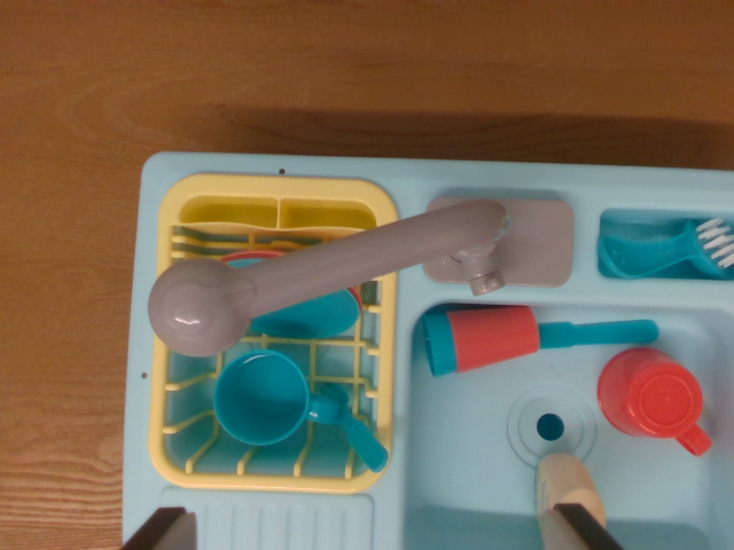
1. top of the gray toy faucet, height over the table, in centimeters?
30.0 cm.
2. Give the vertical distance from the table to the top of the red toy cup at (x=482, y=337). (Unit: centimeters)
8.1 cm.
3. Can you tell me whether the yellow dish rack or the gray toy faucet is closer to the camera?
The gray toy faucet.
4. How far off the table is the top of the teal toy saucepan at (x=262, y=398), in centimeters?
9.2 cm.
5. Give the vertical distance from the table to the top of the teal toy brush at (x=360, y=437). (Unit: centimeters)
13.6 cm.
